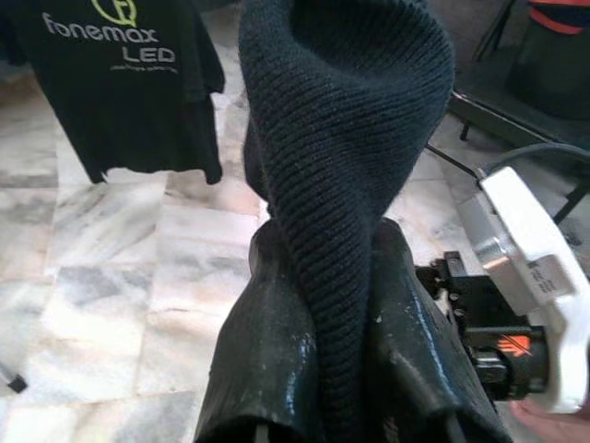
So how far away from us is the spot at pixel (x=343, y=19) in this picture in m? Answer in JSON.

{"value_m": 0.08}

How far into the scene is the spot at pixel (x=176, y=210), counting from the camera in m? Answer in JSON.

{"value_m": 1.09}

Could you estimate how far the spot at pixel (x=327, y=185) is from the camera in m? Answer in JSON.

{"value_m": 0.06}

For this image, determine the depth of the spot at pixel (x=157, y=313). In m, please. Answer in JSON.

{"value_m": 0.91}

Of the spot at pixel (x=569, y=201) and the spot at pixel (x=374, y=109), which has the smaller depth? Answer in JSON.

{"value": "spot at pixel (x=374, y=109)"}

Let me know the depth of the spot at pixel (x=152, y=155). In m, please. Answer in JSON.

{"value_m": 0.92}

